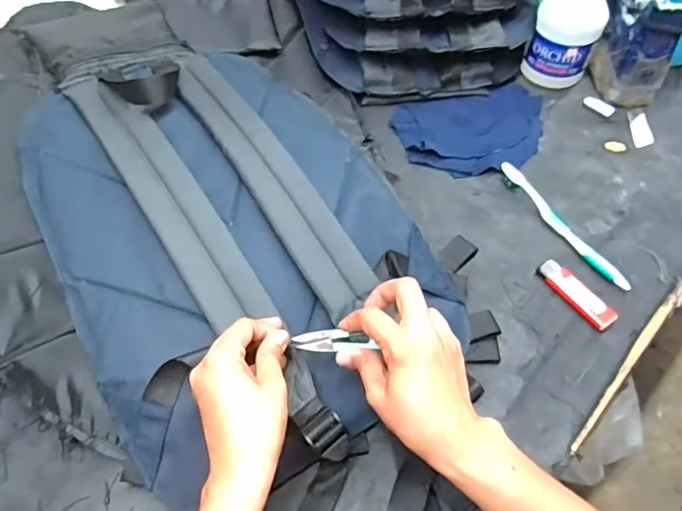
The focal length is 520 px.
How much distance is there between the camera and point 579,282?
516 millimetres

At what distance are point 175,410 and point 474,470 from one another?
0.228m

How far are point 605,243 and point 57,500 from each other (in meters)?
0.562

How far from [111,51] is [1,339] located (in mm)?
320

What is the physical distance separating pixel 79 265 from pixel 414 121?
0.409 m

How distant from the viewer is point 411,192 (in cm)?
59.4

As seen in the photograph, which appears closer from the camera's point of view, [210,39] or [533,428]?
[533,428]

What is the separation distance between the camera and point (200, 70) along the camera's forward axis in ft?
1.863

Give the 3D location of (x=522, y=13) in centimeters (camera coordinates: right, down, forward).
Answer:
(22.1, -29.4, 64.8)

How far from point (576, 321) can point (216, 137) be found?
0.387 m

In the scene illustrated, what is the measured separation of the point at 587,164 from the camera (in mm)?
607

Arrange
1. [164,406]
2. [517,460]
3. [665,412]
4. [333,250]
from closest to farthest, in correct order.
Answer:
[517,460] < [164,406] < [333,250] < [665,412]

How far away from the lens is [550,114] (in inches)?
25.76

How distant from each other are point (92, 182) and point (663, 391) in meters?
1.380

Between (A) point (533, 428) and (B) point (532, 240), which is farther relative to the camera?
(B) point (532, 240)

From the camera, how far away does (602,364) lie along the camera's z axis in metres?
0.477

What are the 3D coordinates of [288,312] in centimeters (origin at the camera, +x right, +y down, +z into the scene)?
(-4.5, 4.9, 45.0)

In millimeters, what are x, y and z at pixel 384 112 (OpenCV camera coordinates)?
(53, -176, 647)

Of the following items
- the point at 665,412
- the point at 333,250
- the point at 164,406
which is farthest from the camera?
the point at 665,412

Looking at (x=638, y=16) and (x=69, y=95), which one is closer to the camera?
(x=69, y=95)

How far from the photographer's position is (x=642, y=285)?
523 millimetres

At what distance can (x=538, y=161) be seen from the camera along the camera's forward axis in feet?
1.984

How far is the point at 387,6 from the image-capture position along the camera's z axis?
1.947ft
